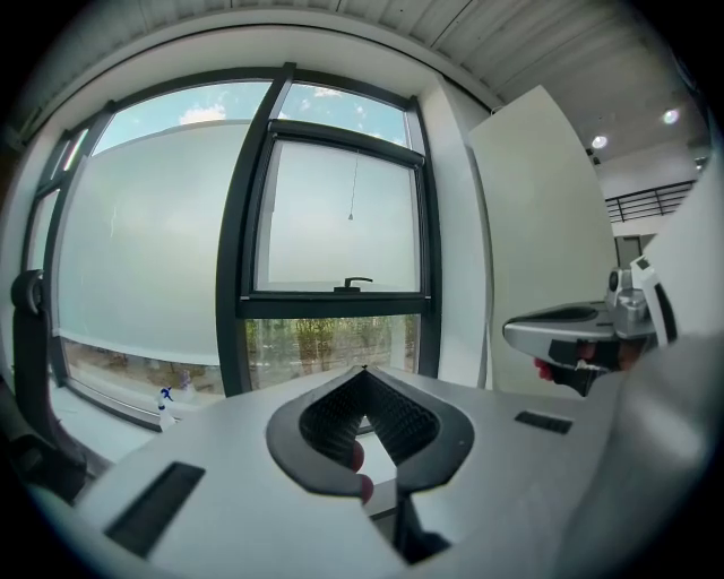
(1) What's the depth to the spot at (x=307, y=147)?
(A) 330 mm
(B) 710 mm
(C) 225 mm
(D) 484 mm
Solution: (B) 710 mm
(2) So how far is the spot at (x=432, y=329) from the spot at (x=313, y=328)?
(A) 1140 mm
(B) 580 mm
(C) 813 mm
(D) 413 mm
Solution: (B) 580 mm
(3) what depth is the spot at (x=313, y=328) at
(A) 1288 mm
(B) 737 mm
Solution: (B) 737 mm
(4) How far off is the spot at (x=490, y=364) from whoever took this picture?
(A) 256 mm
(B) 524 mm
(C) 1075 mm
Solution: (B) 524 mm
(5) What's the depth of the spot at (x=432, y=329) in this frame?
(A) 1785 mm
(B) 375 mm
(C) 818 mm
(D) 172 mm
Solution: (C) 818 mm
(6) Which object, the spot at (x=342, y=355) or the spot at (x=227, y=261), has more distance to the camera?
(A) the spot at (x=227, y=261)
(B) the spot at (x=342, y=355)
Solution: (B) the spot at (x=342, y=355)
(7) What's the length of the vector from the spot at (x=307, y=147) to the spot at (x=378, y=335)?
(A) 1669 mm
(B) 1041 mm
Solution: (B) 1041 mm
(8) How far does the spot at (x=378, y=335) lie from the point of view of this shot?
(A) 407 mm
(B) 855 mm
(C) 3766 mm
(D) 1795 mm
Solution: (B) 855 mm
